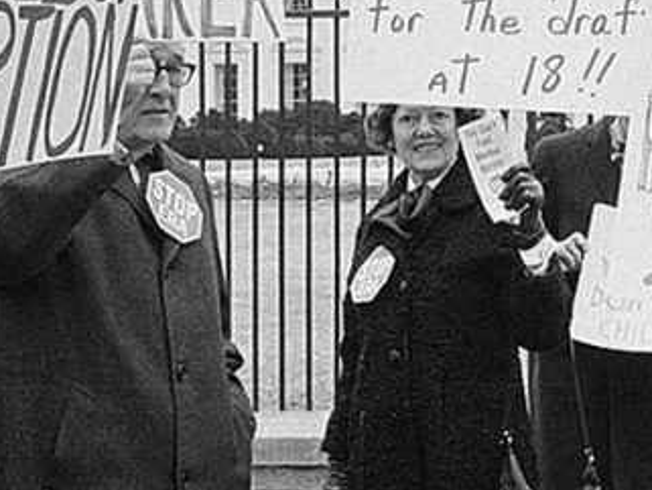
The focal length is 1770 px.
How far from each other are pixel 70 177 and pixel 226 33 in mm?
1059

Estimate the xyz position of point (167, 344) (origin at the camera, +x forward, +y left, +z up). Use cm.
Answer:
(350, 30, -19)

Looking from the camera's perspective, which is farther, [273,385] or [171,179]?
[273,385]

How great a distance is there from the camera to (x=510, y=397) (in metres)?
4.01

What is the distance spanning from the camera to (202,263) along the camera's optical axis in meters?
3.64

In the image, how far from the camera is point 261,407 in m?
9.69

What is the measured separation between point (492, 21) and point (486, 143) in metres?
0.42

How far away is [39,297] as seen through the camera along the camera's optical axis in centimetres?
340

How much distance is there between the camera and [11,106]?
2876 millimetres

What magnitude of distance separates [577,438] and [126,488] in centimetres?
218

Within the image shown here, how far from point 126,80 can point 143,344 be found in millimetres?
515

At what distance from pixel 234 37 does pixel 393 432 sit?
1007 mm

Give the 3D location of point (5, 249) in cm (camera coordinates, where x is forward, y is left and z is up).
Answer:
(329, 57, -1)

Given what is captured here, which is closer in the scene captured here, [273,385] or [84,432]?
[84,432]

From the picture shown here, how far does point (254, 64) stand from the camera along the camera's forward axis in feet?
22.6

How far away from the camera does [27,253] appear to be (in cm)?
328

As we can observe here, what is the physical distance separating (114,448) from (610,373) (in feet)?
6.85

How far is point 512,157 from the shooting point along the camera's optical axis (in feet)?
13.0

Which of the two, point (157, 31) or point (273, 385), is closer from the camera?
point (157, 31)

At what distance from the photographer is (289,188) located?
986 inches

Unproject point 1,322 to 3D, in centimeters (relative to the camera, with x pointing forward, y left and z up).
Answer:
(343, 60, -14)
